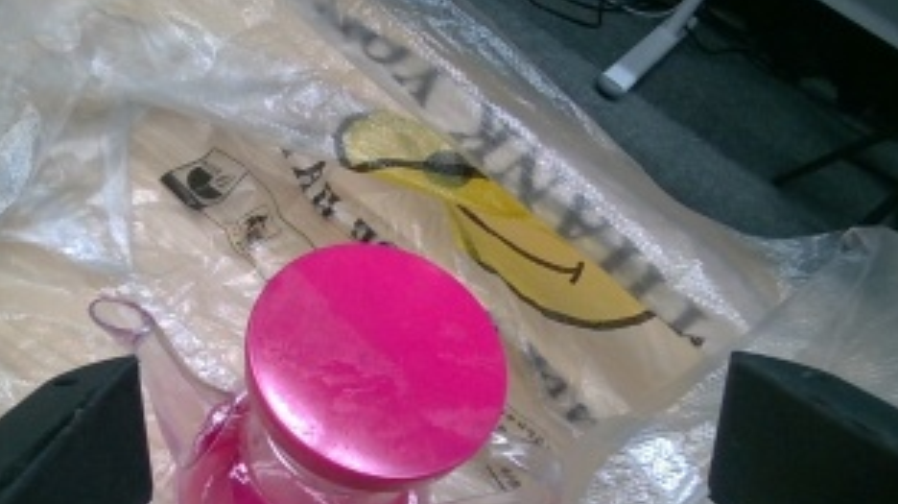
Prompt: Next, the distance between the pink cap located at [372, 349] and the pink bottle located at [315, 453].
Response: 19 millimeters

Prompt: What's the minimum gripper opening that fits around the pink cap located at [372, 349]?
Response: 41 millimeters

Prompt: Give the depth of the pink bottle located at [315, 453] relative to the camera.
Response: 89 millimeters

